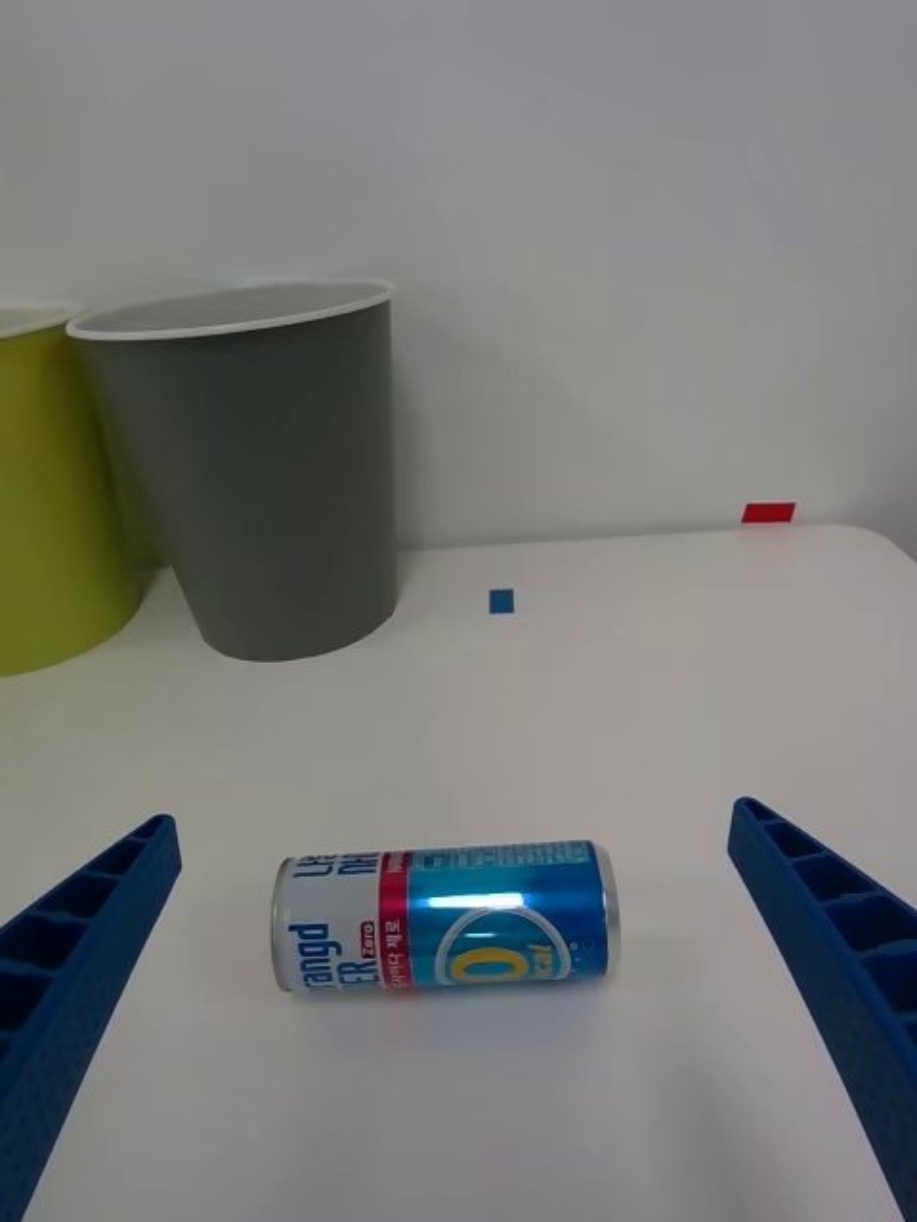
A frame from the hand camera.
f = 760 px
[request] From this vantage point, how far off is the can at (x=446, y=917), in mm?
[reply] Roughly 286 mm from the viewpoint.
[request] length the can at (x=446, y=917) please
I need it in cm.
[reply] It's 13.3 cm long.
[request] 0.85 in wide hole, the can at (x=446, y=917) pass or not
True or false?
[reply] false
